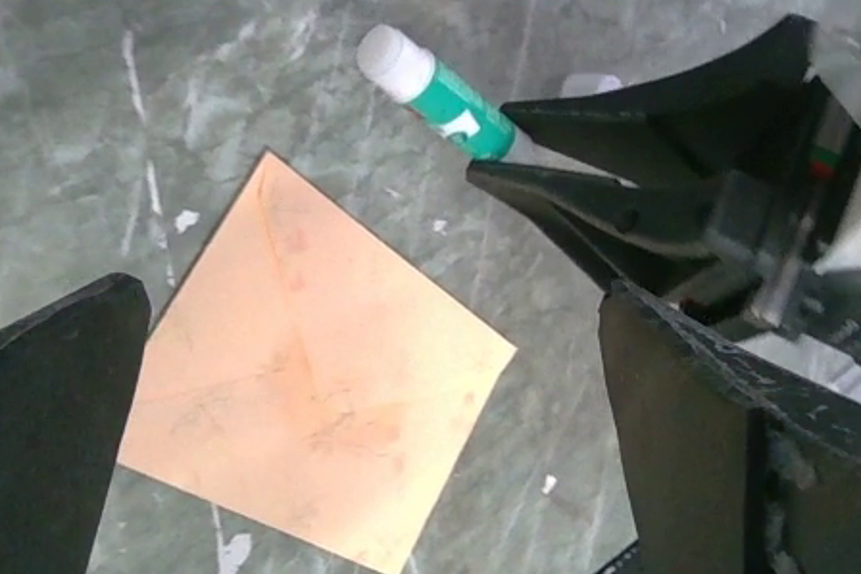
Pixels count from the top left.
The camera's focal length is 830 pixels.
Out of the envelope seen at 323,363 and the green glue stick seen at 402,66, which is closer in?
The green glue stick is the nearer one.
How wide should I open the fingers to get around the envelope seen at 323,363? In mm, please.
About 111 mm.
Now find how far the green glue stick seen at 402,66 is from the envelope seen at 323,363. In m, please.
I get 0.121 m.
